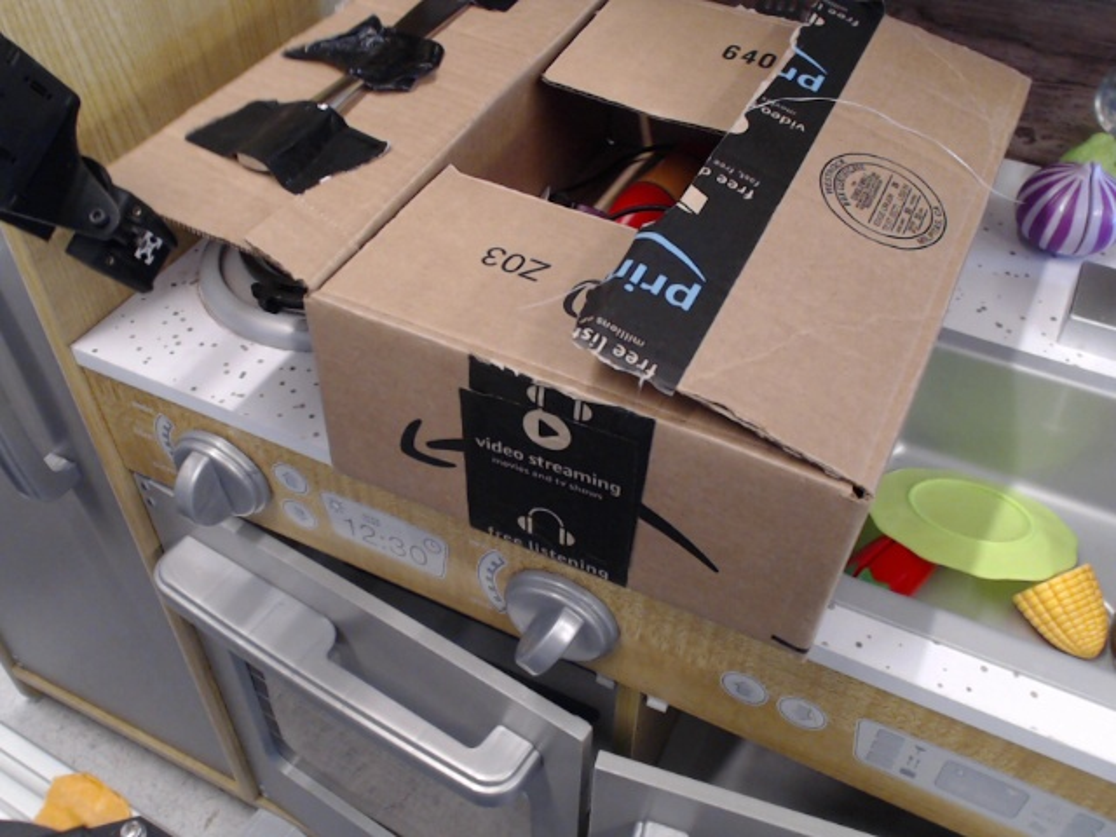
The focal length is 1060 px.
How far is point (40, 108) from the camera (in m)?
0.352
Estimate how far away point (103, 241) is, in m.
0.369
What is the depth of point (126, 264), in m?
0.384
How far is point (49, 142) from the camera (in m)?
0.361
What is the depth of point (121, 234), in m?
0.363
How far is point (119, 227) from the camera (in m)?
0.355
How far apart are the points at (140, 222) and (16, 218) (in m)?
0.076
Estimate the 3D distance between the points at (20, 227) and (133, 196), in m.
0.084
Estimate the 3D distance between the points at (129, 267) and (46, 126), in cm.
5.5
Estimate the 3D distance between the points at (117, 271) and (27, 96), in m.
0.065
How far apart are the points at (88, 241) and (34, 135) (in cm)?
3.8
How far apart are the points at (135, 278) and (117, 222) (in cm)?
4.3
